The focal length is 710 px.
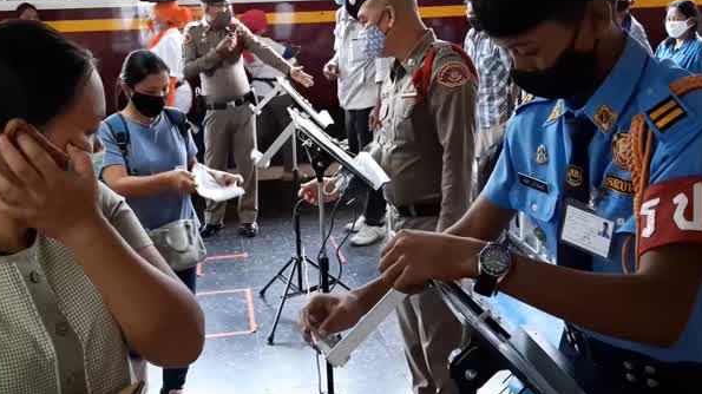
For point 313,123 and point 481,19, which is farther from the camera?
point 313,123

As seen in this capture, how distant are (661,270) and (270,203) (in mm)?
5425

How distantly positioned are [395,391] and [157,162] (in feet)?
5.21

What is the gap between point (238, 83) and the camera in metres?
5.43

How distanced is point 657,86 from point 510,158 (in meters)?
0.43

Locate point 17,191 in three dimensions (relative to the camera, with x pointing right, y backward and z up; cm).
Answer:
(-47, -97, 1)

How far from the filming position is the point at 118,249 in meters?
1.11

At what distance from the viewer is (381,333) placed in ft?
13.3

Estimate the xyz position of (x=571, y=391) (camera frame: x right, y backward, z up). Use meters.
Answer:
(0.34, -1.13, -0.30)

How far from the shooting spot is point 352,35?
18.9ft

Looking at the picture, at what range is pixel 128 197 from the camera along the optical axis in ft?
9.18

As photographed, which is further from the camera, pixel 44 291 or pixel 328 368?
pixel 328 368

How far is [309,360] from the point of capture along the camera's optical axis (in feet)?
12.3

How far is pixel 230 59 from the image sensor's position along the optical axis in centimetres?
538

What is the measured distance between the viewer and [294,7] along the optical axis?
6592mm

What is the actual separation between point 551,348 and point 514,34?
587 millimetres

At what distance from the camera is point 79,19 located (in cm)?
625

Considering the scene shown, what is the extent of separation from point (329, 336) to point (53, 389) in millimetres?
577

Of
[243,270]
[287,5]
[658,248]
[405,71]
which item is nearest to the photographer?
[658,248]

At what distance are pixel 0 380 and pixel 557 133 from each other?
1.16 metres

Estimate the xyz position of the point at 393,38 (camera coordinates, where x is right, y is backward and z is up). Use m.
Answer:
(0.17, -2.84, 0.64)

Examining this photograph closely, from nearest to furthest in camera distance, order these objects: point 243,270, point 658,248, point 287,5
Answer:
point 658,248
point 243,270
point 287,5

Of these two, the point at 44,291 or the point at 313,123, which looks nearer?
the point at 44,291
